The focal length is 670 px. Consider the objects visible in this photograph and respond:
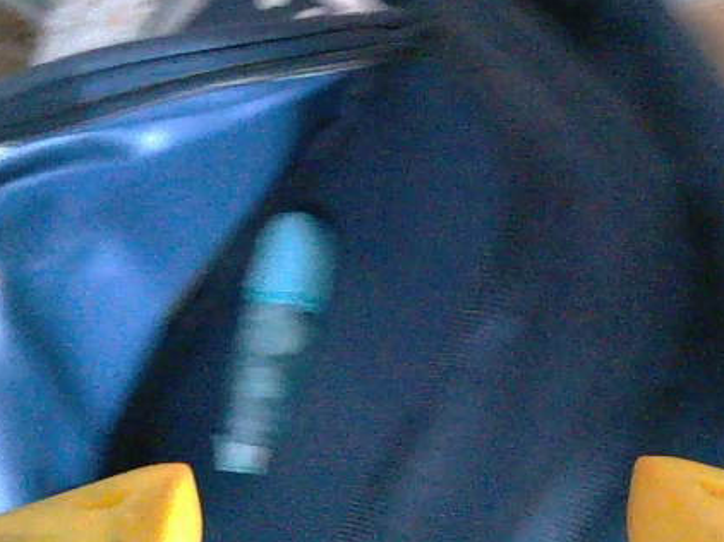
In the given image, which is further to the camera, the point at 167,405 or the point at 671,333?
the point at 167,405

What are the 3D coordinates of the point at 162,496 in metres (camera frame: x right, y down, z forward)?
(-0.024, 0.027, 0.084)

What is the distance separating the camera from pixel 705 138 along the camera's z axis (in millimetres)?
180

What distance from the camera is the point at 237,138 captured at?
21.5 cm

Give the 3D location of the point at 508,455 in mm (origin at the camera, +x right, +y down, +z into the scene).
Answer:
(37, 46, 167)

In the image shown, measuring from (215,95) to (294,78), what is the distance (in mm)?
24

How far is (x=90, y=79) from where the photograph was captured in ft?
0.530

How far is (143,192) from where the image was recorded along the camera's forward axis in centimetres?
20.4

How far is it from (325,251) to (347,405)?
0.059m

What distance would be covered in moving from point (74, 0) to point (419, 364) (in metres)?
0.635

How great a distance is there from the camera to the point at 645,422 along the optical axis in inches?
6.19

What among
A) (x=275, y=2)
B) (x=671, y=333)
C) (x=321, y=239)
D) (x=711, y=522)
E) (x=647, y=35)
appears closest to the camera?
(x=711, y=522)

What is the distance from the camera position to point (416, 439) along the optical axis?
0.190 meters

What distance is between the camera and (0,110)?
0.505 ft

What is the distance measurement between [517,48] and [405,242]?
7.3cm

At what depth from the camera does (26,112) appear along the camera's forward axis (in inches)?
6.18

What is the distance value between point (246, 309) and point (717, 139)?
0.172 m

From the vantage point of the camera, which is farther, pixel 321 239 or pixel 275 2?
pixel 275 2

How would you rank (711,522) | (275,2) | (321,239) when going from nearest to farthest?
(711,522), (321,239), (275,2)

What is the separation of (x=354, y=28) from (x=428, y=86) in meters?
0.040

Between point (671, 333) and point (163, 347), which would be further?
point (163, 347)

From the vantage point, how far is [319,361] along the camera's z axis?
9.05 inches

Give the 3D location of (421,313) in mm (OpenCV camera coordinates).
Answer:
(18, 13, 206)
